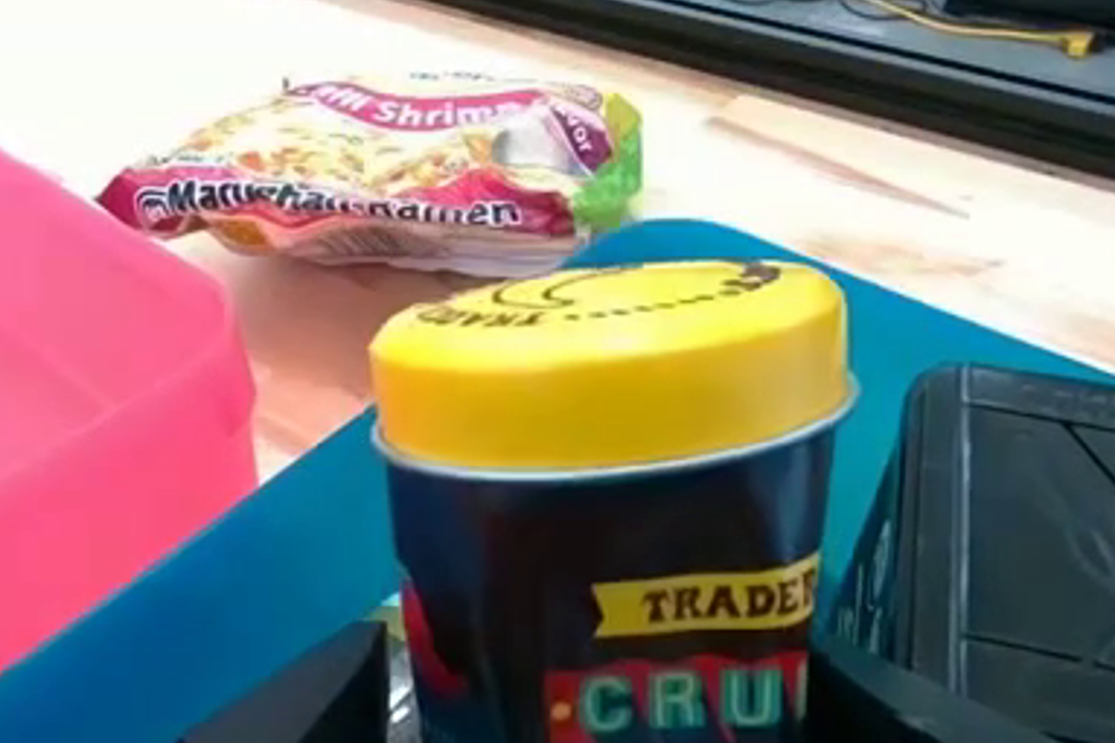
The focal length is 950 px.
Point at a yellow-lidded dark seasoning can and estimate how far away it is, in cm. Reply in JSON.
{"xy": [609, 400], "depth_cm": 7.0}
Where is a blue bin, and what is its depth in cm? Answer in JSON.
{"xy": [286, 572], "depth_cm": 15.7}
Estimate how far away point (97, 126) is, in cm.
38.1
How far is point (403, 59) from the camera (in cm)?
40.7
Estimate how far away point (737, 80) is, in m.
0.376
